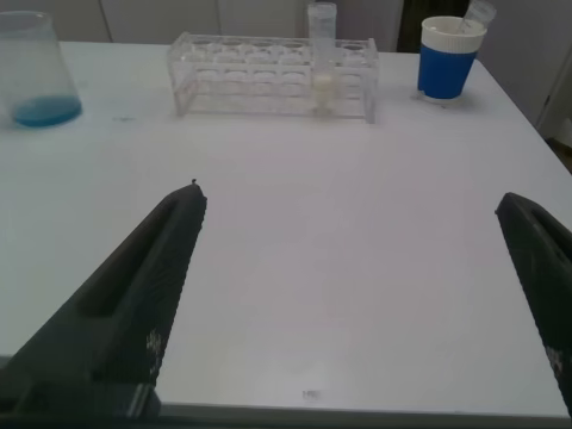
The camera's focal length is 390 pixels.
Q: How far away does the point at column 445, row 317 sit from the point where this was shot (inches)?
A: 10.0 in.
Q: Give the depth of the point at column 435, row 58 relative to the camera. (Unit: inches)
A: 18.1 in or so.
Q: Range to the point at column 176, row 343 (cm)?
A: Its depth is about 24.9 cm.
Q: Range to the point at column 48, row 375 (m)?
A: Looks like 0.066 m.
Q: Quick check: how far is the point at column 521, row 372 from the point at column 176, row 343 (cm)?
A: My estimate is 21.3 cm.
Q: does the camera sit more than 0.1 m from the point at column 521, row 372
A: yes
